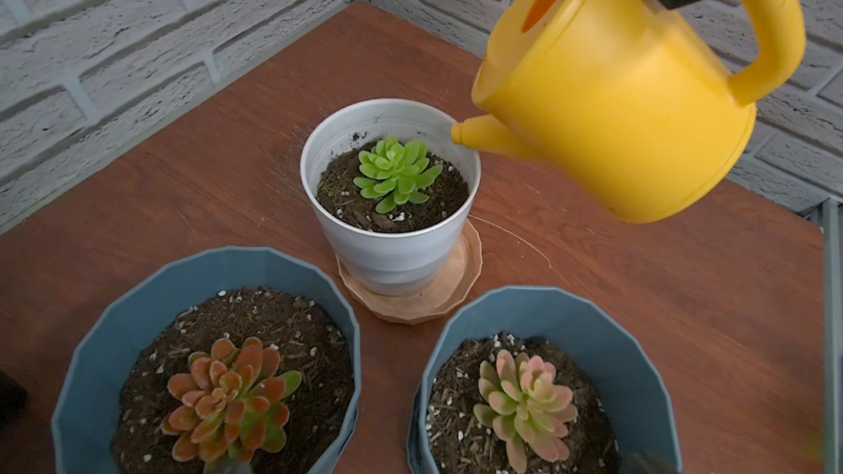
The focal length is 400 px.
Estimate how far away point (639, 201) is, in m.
0.205
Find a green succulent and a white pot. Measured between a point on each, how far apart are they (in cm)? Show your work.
Green succulent: at (398, 173), depth ≈ 31.0 cm
White pot: at (394, 261), depth ≈ 29.1 cm
Difference in the image plane ≈ 6.4 cm
Depth difference = 31.0 − 29.1 = 1.9 cm
Straight-line distance = √(difference in the image plane² + depth difference²) = √(6.4² + 1.9²) = 6.7 cm
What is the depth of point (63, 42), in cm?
36.0
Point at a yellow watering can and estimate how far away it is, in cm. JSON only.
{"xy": [606, 92], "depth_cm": 17.3}
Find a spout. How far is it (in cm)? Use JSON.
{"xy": [480, 132], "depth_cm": 24.2}
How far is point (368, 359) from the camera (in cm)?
33.8
